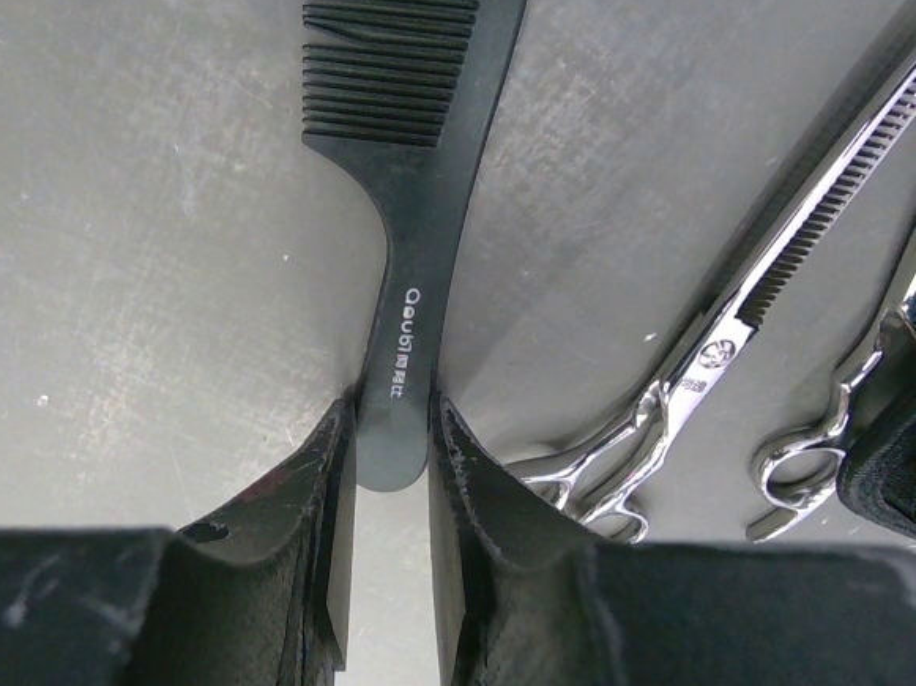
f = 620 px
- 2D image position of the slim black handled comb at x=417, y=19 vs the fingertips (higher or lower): higher
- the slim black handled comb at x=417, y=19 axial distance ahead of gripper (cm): 2.3
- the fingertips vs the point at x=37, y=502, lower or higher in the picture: higher
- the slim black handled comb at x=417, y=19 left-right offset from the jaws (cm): 0.5 to the right
